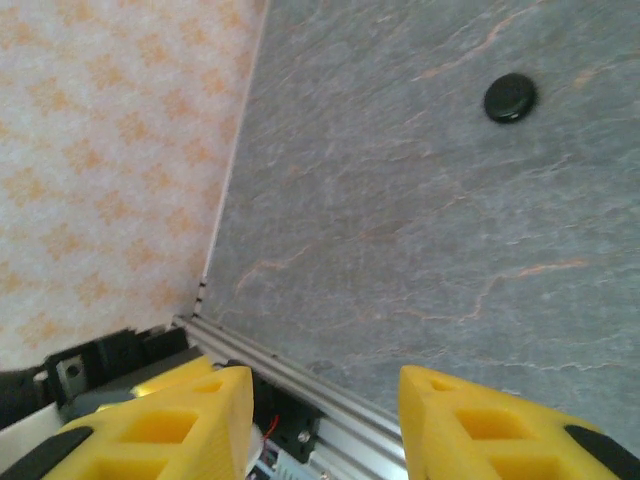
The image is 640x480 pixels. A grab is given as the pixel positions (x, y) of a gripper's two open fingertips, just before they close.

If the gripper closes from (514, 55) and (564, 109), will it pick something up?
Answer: No

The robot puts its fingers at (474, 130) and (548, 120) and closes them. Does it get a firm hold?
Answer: No

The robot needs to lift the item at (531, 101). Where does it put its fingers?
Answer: [[480, 125], [545, 77]]

